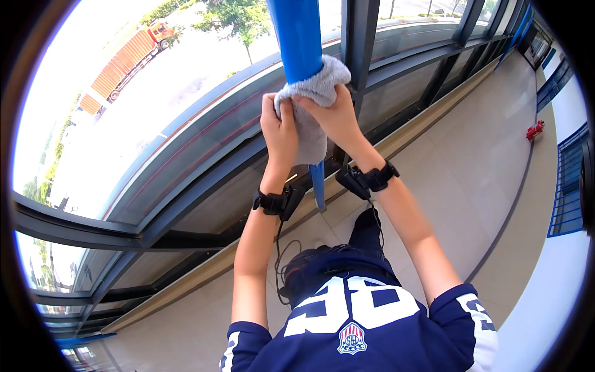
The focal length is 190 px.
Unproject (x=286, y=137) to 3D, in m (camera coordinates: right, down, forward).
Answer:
(-0.025, -0.076, 0.274)

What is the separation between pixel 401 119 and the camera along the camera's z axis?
1.07m

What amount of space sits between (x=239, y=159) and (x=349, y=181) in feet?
0.94

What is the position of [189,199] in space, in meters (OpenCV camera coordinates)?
(-0.314, 0.029, 0.454)

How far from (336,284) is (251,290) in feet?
0.48

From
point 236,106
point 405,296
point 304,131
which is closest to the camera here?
point 405,296

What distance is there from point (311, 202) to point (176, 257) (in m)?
0.93

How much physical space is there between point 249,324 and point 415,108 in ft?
4.64

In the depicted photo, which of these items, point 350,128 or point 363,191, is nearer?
point 350,128

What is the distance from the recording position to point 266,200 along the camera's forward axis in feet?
0.97

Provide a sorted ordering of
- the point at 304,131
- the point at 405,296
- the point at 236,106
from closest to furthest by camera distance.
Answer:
the point at 405,296
the point at 304,131
the point at 236,106

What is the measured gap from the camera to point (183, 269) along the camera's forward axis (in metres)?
0.98

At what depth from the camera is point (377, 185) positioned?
0.28 meters

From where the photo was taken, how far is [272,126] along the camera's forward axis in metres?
0.27

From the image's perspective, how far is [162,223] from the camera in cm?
44.6

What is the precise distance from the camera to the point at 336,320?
19.9 cm

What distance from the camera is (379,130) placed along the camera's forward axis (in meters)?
1.05

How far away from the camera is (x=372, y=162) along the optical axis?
0.26 m

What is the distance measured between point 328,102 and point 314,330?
28.6cm

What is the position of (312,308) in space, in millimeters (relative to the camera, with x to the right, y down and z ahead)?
(12, 169, 232)

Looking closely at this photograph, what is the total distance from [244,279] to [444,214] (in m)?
1.84

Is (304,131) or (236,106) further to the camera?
(236,106)
